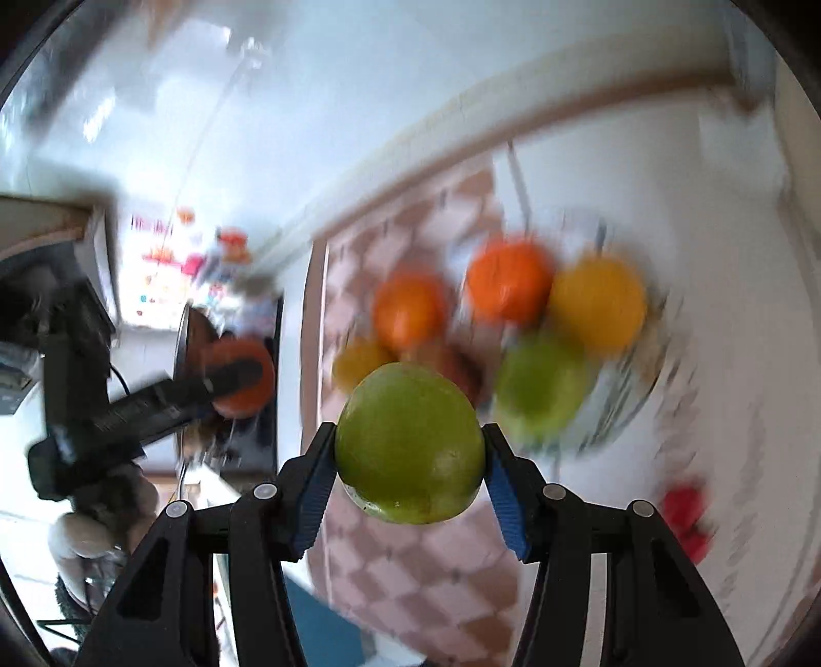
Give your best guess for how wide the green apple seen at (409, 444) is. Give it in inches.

1.9 in.

